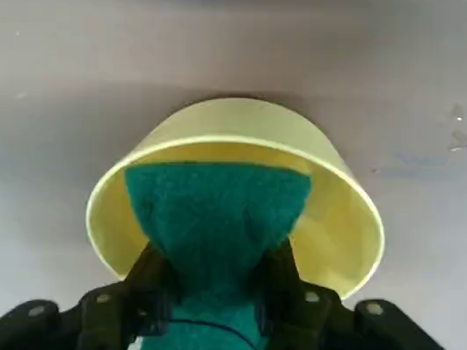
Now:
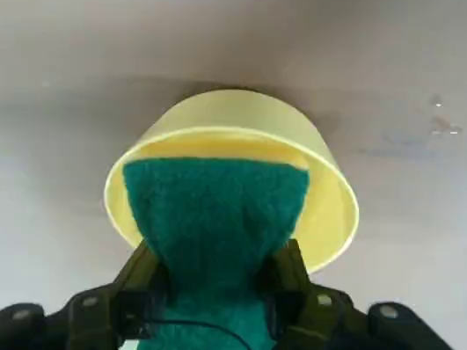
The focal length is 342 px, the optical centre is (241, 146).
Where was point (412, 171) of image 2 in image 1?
[430, 192]
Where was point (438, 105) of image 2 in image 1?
[459, 118]
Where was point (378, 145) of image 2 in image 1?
[393, 162]
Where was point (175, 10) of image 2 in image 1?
[177, 9]
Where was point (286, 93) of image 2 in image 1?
[294, 103]
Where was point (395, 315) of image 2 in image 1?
on the gripper
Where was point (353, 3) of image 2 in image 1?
[369, 4]
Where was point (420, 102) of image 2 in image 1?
[440, 114]
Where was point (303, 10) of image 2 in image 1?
[315, 12]
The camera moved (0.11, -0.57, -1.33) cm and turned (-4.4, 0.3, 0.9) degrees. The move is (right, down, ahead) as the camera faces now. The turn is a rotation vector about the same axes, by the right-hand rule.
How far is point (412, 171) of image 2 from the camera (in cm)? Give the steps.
Same point in image 1: (430, 192)
Lens distortion: small
Without the rotation = (430, 192) rotated by (4.4, -0.3, -0.9) degrees = (427, 162)
Disparity in x = 427 - 412 = 15 px
Pixels from centre = 427 - 241 = 186 px
Depth = (focal length * move right - pixels from centre * move ahead) / disparity = (342 * 0.11 - 186 * (-1.33)) / 15 = (37.62 - (-247.38)) / 15 = 285 / 15 = 19.0 cm
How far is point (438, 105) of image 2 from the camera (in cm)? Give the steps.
Same point in image 1: (459, 118)
Lens distortion: small
Without the rotation = (459, 118) rotated by (4.4, -0.3, -0.9) degrees = (458, 88)
Disparity in x = 458 - 438 = 20 px
Pixels from centre = 458 - 241 = 217 px
Depth = (focal length * move right - pixels from centre * move ahead) / disparity = (342 * 0.11 - 217 * (-1.33)) / 20 = (37.62 - (-288.61)) / 20 = 326.23 / 20 = 16.3 cm
